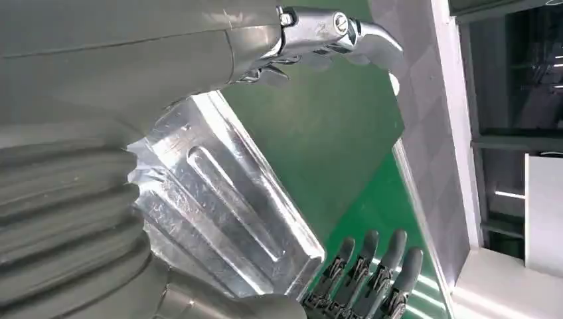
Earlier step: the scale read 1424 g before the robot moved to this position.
What's the camera depth reading for the spot at (173, 207), in inches? Return JSON. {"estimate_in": 10.7}
From the tray seen at (218, 212), how far is the spot at (211, 221), in inches? Return JSON. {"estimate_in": 0.5}
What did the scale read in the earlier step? The scale read 1424 g.
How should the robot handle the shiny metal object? Hold it by its edges with a steady, gentle grip and keep it level so it doesn't slip or get dented.
the depth at the tray seen at (218, 212), in inches? Return JSON. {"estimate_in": 11.9}
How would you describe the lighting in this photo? Bright, with shiny reflections.
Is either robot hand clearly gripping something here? No firm grip is clear, though a shiny ridged metal object lies right beside the robot's grey arm.
Find the distance between the spot at (277, 197) and the camera. Measure in inches. Return JSON. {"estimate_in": 13.2}
